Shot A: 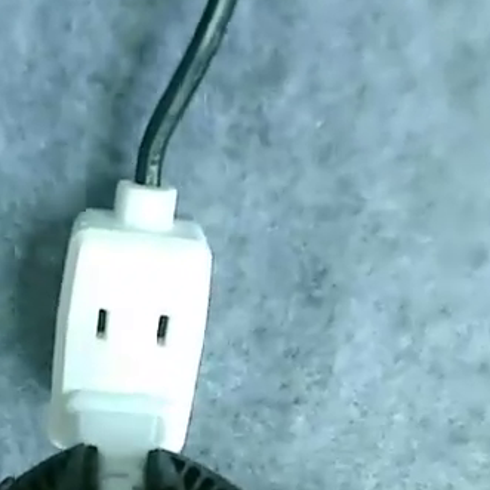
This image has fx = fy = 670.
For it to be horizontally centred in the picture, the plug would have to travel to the right.
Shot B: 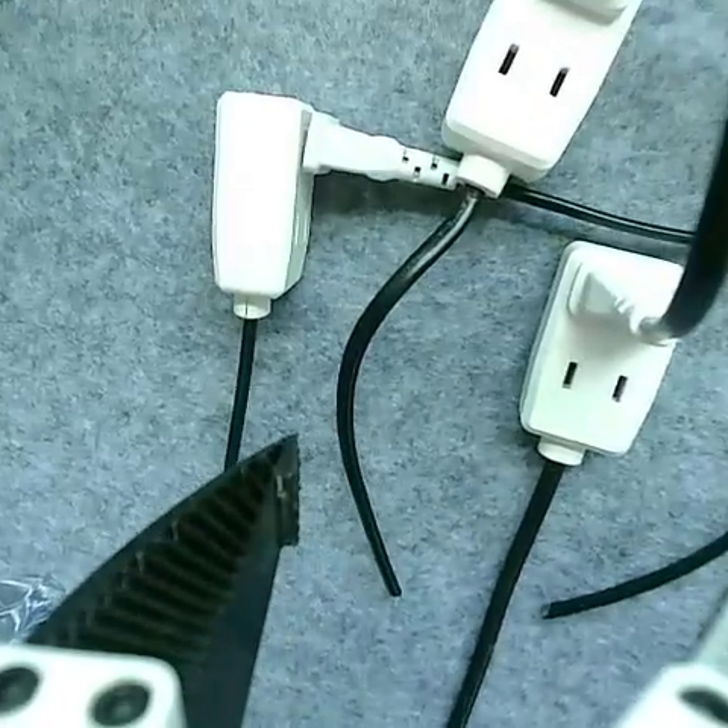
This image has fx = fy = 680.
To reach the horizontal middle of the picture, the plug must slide left.
